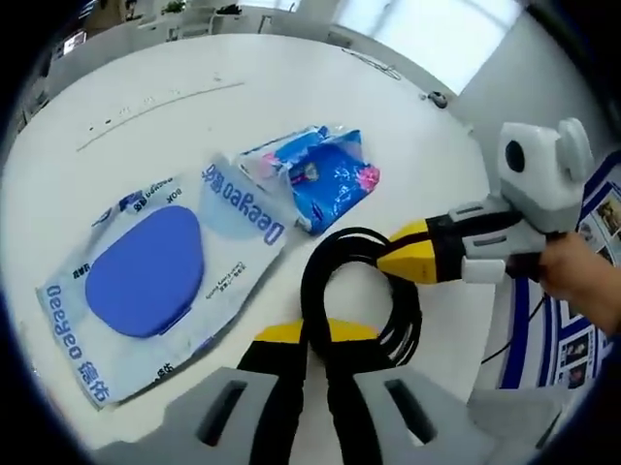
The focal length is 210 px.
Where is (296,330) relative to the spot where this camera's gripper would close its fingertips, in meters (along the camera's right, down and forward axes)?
(-0.007, -0.002, -0.034)

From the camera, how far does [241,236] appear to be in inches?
5.24

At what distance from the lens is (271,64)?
1.163ft

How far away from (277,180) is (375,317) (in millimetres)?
132

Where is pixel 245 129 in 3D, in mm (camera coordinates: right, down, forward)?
(-81, -118, 207)

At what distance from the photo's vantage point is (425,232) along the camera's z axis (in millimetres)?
145

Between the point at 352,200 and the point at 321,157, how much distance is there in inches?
2.11

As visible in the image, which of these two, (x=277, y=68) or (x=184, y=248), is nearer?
(x=184, y=248)

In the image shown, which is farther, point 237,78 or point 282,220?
point 237,78

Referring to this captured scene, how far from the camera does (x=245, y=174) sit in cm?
14.1

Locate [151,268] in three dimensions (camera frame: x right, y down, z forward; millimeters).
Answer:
(-106, 25, 99)

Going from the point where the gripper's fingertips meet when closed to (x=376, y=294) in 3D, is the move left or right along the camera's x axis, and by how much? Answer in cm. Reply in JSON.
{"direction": "right", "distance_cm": 5.5}

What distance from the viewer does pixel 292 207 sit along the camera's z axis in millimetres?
137

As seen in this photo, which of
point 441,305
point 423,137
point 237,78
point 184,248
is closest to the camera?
point 184,248

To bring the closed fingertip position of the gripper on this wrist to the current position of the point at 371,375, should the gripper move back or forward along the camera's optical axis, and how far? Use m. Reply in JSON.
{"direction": "back", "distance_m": 0.071}

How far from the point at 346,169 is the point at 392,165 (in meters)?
0.11

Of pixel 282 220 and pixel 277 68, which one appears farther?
pixel 277 68

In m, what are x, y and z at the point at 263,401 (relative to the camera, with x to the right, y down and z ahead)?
(-0.016, 0.051, 0.044)

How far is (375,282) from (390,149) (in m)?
0.24

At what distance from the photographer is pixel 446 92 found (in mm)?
1340

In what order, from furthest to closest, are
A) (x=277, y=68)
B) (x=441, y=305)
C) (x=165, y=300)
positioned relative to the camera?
(x=277, y=68)
(x=441, y=305)
(x=165, y=300)

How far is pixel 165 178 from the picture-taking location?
0.14 meters

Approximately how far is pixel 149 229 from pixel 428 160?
452 millimetres

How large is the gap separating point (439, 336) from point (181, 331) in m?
0.23

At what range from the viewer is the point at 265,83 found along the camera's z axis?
285mm

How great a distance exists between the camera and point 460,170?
436 millimetres

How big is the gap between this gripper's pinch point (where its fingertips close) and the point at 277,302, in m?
0.03
